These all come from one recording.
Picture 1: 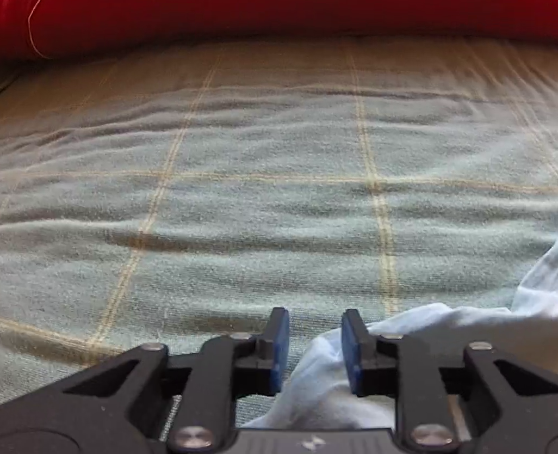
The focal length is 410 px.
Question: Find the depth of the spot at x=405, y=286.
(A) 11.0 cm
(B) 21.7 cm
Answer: B

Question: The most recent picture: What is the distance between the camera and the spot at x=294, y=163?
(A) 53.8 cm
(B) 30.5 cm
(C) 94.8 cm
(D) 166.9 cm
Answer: B

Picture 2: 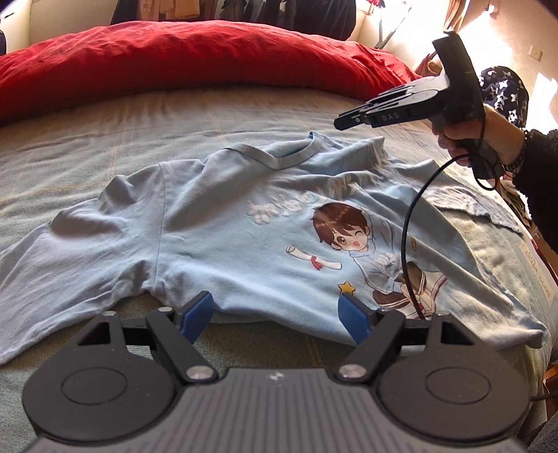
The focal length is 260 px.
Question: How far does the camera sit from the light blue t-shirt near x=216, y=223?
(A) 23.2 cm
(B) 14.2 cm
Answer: A

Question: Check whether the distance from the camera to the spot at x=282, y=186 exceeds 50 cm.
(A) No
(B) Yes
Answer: A

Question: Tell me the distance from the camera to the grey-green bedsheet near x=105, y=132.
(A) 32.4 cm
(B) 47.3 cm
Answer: A

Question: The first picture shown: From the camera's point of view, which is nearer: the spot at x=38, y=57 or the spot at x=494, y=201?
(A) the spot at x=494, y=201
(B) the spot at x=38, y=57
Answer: A

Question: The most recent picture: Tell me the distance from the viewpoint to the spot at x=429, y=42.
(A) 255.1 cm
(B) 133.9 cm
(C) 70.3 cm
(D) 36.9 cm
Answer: B

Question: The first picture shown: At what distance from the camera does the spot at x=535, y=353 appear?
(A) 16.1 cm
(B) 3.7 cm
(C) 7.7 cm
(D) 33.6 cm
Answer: A

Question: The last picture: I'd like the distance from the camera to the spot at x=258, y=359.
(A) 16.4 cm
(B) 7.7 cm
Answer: A

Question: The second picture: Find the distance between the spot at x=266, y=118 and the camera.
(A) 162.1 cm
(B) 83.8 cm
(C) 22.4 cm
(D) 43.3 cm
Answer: D

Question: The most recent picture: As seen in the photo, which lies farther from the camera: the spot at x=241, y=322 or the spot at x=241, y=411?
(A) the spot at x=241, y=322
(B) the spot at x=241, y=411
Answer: A

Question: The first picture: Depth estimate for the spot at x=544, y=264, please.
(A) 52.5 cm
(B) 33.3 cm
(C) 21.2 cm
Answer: C

